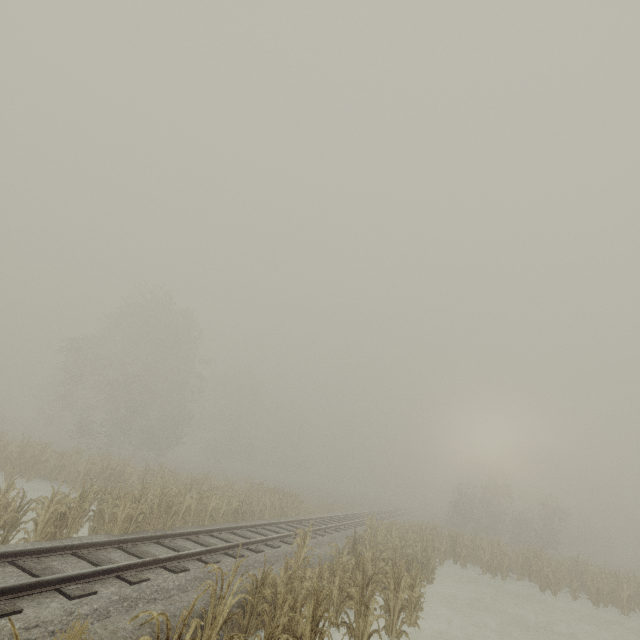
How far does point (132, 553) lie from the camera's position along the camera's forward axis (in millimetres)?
7973

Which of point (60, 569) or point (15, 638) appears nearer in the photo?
point (15, 638)

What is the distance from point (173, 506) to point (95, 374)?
29807 millimetres

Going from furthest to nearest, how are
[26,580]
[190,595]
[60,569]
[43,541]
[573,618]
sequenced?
[573,618]
[43,541]
[190,595]
[60,569]
[26,580]

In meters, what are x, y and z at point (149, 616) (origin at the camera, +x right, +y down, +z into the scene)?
(-3.08, 5.36, 5.79)

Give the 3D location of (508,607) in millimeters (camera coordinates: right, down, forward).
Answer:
(8390, 12796, 14242)

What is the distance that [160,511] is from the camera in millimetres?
11000

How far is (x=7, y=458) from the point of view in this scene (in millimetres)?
17078

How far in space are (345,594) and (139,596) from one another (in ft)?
16.4

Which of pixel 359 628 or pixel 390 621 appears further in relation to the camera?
pixel 390 621

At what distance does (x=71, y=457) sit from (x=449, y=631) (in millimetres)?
20535

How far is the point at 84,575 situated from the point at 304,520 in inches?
555

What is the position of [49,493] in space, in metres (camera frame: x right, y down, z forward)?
(-13.21, 8.48, 15.63)

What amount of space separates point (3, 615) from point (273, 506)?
1527 centimetres

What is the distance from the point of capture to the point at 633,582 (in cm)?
1798

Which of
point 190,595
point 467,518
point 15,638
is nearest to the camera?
point 15,638

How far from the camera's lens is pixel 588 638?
12.7 meters

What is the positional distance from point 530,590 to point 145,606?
69.7ft

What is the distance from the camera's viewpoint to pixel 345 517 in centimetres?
2406

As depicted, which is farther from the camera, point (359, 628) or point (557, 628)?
point (557, 628)
